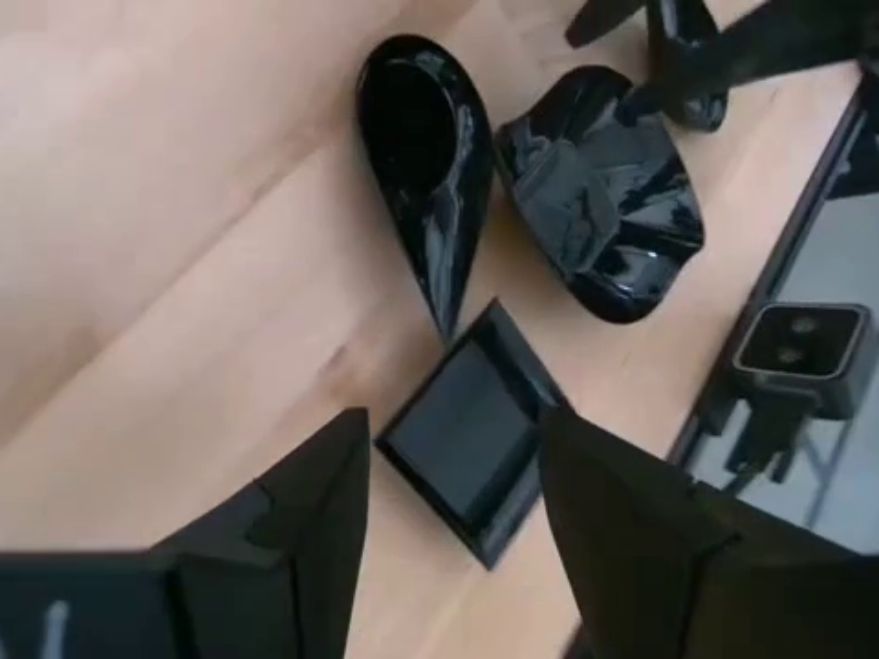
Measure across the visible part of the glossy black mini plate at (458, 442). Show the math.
Real size ~ 6.0 cm
Edges: (432, 504), (546, 370)
Size in pixels = sqrt((546 - 432)**2 + (504 - 370)**2) = 176 px
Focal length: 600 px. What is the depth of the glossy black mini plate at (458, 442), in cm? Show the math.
Depth = focal length * real size / size in pixels = 600 * 6.0 / 176 = 20.5 cm
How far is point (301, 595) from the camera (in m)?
0.060
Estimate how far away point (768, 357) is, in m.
0.264
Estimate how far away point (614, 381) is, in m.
0.246
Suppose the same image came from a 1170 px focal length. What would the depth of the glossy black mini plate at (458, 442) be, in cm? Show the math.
Depth = focal length * real size / size in pixels = 1170 * 6.0 / 176 = 39.9 cm
